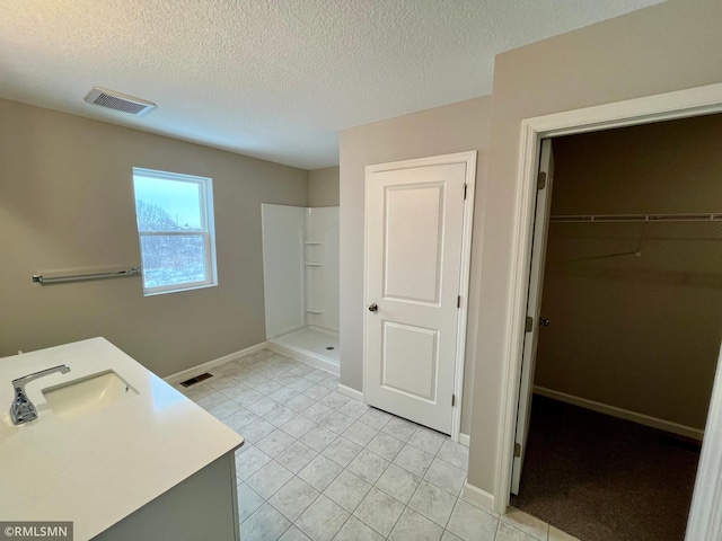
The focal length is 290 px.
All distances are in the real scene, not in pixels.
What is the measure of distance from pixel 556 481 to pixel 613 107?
2.00 meters

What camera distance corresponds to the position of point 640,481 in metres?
1.71

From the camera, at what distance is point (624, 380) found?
7.48 feet

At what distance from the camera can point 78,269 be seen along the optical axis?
2.16 meters

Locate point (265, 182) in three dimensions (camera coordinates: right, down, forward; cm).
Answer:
(-115, -106, 344)

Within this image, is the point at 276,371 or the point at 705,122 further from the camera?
the point at 276,371

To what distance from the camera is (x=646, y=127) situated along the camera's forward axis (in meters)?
2.06

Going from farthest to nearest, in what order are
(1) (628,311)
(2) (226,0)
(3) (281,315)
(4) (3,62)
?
(3) (281,315) > (1) (628,311) > (4) (3,62) > (2) (226,0)

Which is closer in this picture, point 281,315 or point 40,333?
point 40,333

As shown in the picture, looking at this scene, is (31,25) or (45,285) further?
(45,285)

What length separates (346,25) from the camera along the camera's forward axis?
1176 mm

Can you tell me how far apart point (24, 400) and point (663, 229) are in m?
3.67

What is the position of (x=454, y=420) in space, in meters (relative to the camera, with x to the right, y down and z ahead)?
(0.67, 1.09, 2.07)

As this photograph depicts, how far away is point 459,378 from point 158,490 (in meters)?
1.76

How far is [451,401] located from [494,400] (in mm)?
636

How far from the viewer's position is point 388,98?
5.94ft

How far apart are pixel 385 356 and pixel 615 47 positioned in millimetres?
2136

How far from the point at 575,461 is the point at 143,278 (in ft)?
11.8

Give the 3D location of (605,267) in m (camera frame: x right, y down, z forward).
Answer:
(1.95, -0.02, 2.29)

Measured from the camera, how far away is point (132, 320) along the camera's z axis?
2.49 m

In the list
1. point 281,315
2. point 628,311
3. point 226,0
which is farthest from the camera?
point 281,315

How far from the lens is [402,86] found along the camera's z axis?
166 centimetres

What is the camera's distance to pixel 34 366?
1.46 metres
